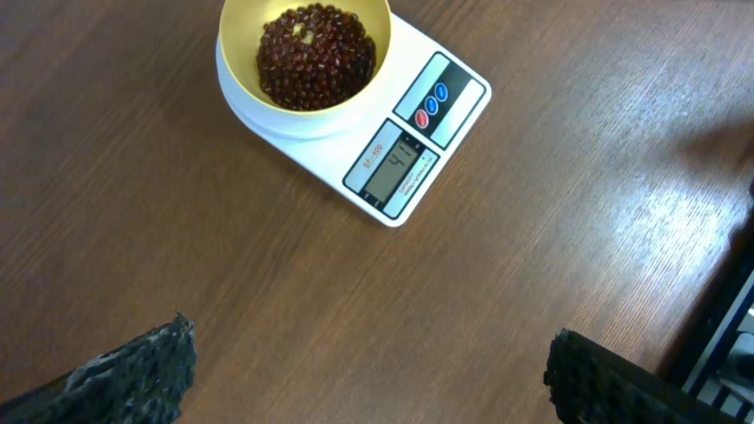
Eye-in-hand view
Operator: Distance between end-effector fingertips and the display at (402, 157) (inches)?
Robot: 9.4 in.
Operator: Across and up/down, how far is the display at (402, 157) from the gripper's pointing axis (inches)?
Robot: Right 0.8 in, then down 1.1 in.
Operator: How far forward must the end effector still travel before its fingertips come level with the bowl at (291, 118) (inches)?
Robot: 7.8 in.
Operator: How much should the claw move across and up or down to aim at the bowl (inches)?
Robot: Left 2.4 in, then up 0.5 in.
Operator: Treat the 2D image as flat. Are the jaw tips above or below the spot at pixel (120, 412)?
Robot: Above.
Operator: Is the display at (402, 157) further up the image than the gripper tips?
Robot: Yes.
